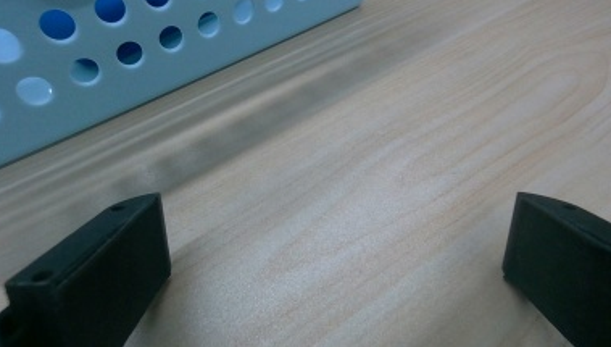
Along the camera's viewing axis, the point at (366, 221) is 0.142 metres out.
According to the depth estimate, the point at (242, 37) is 0.203 metres from the camera.
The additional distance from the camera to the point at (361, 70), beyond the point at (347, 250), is 0.071 metres.
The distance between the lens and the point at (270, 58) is 0.213 metres.
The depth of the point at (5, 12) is 0.130 metres.
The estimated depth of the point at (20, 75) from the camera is 0.144 metres.
